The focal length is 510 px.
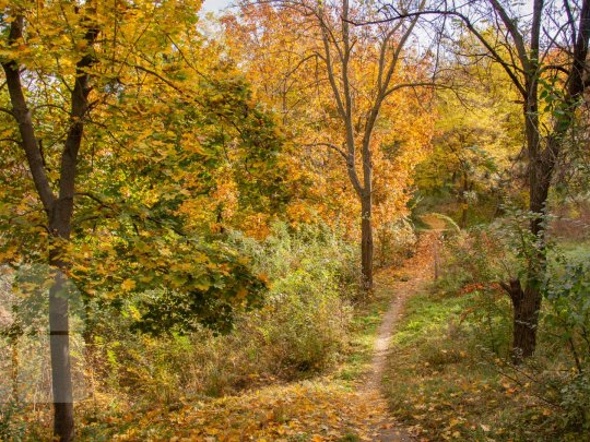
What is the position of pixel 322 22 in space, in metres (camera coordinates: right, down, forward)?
(0.68, -4.88, 12.40)

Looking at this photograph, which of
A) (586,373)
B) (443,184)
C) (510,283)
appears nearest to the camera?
(586,373)

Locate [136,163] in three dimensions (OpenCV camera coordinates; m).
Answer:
(-2.06, -0.75, 6.60)

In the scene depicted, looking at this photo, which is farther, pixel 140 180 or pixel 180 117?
pixel 140 180

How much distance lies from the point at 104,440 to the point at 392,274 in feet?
45.7

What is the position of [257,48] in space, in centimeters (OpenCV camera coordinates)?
(-116, -533, 1563)

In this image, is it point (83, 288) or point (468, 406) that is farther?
point (468, 406)

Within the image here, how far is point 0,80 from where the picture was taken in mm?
7768

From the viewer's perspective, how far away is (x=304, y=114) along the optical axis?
15958 mm

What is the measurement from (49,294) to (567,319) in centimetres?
538

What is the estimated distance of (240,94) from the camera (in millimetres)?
5862

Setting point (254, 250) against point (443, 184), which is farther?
point (443, 184)

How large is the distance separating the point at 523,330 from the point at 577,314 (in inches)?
149

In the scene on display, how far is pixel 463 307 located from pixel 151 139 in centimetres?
926

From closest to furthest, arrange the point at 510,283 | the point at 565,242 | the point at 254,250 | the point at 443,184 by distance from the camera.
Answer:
1. the point at 510,283
2. the point at 254,250
3. the point at 565,242
4. the point at 443,184

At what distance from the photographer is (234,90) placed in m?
5.92

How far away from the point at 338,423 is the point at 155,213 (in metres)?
3.37

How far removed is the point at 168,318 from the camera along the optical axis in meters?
6.36

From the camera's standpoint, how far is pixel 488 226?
527 cm

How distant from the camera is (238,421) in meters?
6.23

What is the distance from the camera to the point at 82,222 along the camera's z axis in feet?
21.0

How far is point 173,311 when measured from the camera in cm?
644

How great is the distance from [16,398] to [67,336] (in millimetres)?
987
